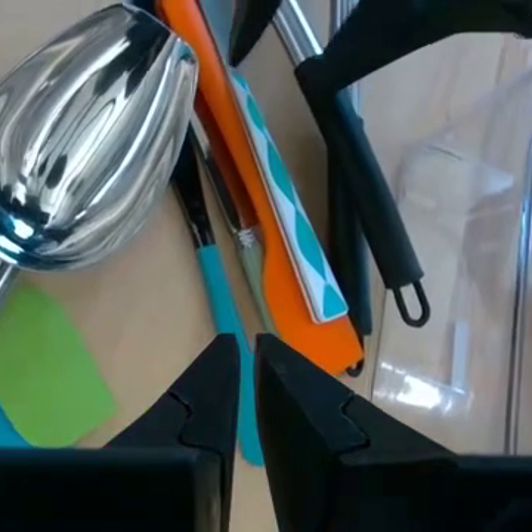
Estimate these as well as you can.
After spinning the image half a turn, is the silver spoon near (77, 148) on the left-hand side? no
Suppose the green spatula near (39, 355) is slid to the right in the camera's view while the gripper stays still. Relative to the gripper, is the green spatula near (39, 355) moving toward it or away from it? toward it
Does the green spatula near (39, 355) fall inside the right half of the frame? no
